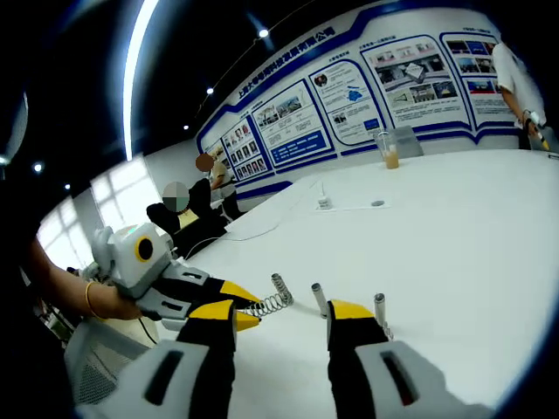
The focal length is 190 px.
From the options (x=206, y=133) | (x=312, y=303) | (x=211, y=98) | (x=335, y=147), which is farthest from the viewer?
(x=206, y=133)

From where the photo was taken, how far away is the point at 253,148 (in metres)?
3.158

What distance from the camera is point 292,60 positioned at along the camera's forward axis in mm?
1817

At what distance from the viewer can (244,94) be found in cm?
260.5

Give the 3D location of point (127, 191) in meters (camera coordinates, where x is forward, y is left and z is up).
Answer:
(3.275, 3.802, 0.594)

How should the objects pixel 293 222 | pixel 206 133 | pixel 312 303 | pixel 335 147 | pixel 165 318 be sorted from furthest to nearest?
1. pixel 206 133
2. pixel 335 147
3. pixel 293 222
4. pixel 312 303
5. pixel 165 318

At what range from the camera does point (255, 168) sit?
3420 mm

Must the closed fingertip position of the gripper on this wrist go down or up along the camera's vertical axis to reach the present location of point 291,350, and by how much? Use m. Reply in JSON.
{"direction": "down", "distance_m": 0.107}

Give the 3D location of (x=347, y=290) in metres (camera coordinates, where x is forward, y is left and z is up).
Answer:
(0.249, -0.097, -0.112)

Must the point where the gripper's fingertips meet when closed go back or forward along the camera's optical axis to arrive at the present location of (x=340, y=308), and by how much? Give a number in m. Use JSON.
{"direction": "back", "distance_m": 0.039}

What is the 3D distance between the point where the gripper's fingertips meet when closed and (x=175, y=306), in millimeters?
117

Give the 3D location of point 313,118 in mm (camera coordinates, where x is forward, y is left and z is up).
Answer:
(2170, -405, 1294)

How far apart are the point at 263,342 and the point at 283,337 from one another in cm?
3.0

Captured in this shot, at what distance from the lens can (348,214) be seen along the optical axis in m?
0.491

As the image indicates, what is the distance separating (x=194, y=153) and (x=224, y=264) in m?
4.983

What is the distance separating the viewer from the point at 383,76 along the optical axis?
1.314 meters

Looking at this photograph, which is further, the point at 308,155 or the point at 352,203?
the point at 308,155

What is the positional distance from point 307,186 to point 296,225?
1.685 ft

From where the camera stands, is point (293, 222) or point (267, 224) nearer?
point (293, 222)

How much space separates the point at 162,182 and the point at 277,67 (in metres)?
3.773

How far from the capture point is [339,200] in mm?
615

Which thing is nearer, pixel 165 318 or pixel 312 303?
pixel 165 318

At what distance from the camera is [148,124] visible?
9.330ft

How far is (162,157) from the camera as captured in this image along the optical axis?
389.3cm

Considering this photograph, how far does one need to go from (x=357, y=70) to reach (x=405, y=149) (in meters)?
1.072

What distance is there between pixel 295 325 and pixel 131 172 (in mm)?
5054

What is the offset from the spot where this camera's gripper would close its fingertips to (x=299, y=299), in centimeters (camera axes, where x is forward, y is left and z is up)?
(14.5, -2.2, -7.2)
